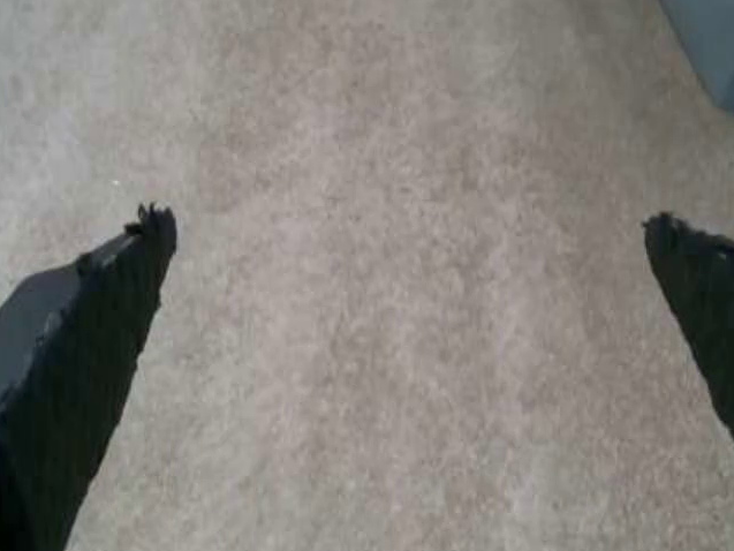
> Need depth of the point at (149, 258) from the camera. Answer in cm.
10.2 cm.
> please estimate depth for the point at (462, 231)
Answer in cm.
41.5 cm.
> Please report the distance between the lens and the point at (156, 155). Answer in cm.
43.5 cm.
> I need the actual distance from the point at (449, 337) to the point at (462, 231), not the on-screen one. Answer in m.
0.076 m.
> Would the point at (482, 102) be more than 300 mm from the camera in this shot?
Yep.
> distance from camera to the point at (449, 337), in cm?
36.5 cm.
